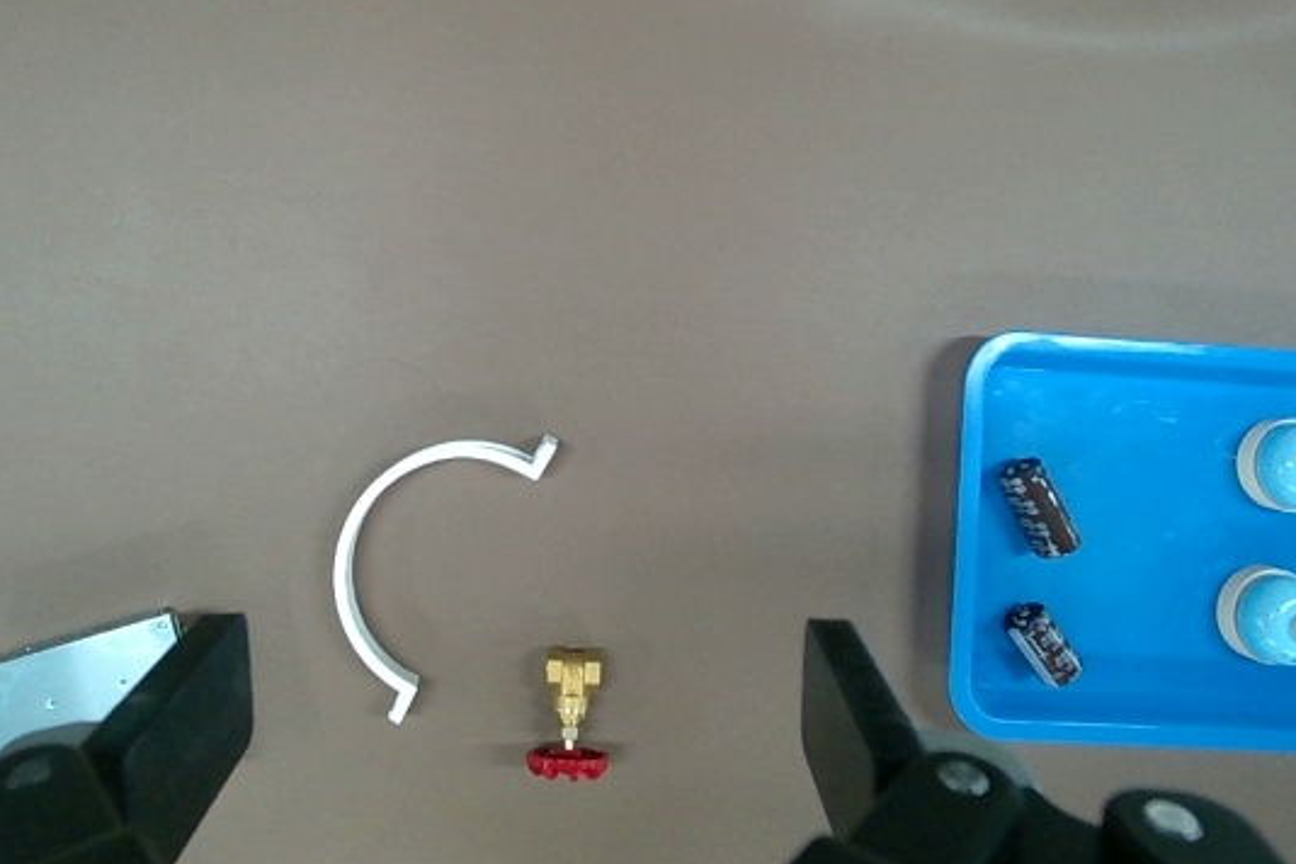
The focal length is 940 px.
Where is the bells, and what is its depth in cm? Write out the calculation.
Position in the image: (1294, 467)
Edges: (1294, 418), (1294, 510)
Size in the image = 510 − 418 = 92 px
Actual size ≈ 6.2 cm
Depth = focal length × actual size ÷ size in the image = 940 × 6.2 ÷ 92 = 63.3 cm
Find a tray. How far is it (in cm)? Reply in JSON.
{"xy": [1161, 695], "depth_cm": 63.4}
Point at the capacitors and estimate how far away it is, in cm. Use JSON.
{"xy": [1037, 508], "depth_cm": 60.9}
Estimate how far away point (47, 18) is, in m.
0.605
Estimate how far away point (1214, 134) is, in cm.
66.1
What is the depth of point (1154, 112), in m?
0.658
